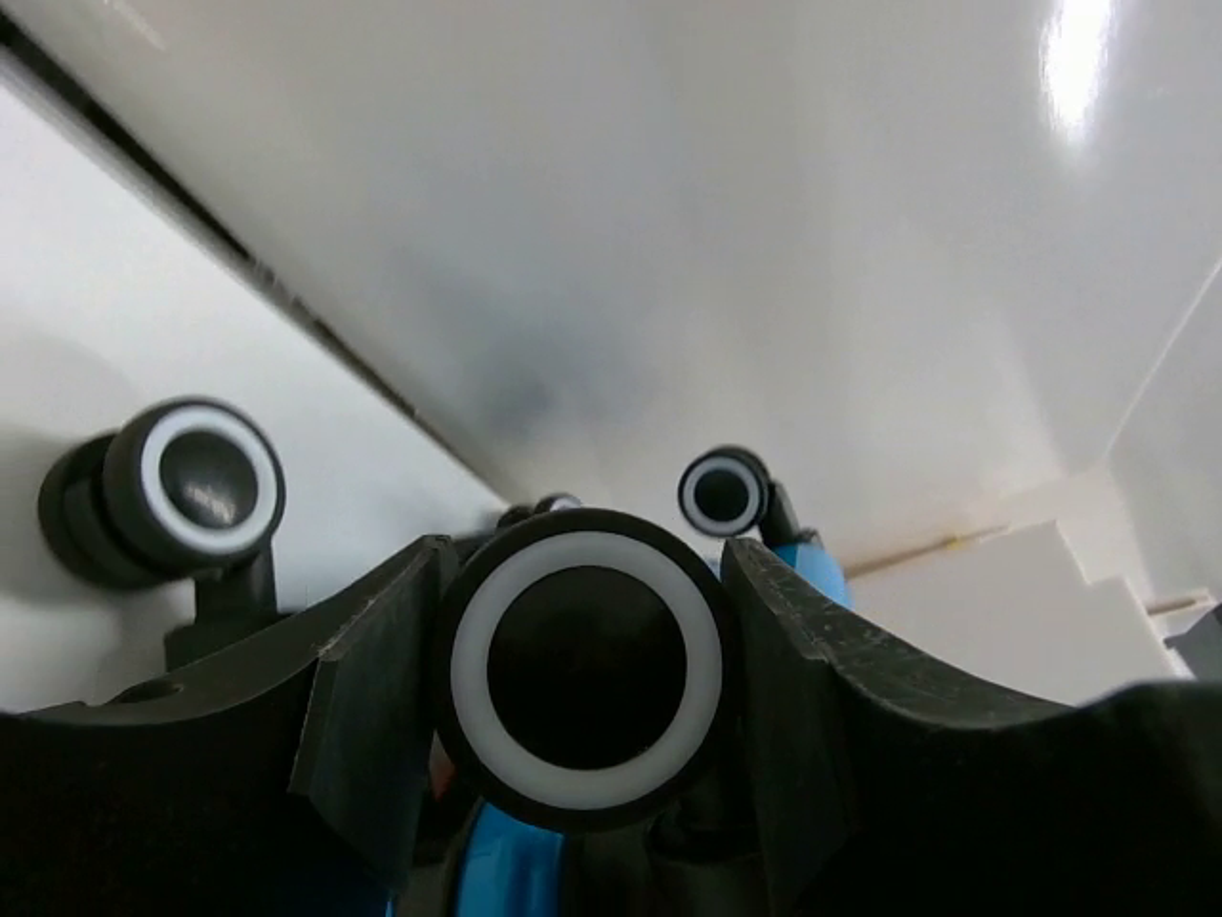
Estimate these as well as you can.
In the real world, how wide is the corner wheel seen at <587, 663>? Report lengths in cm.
About 4.8 centimeters.

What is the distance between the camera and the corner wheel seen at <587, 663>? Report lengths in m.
About 0.120 meters.

